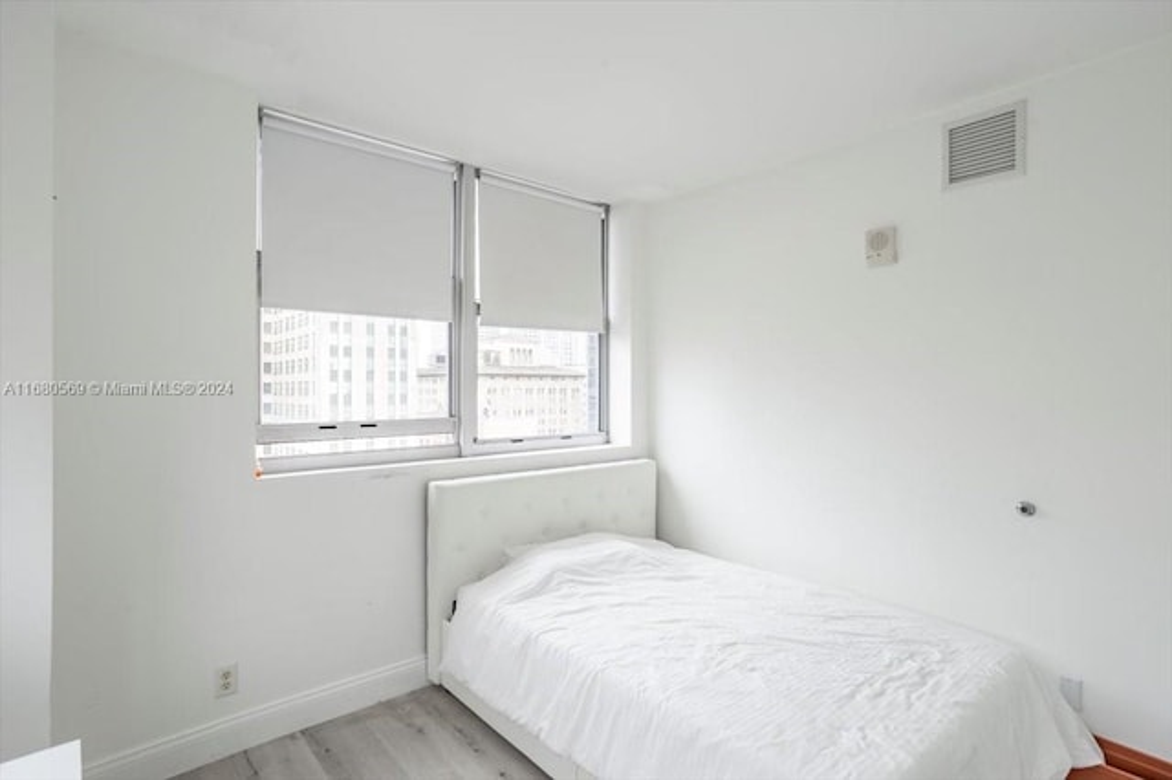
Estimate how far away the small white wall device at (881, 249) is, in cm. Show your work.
Edge pixels: (881, 226), (881, 266)
True span ≈ 18.0 cm
Apparent span = 266 - 226 = 40 px
Focal length ≈ 580 px
Depth = focal length * true span / apparent span = 580 * 18.0 / 40 = 261.0 cm
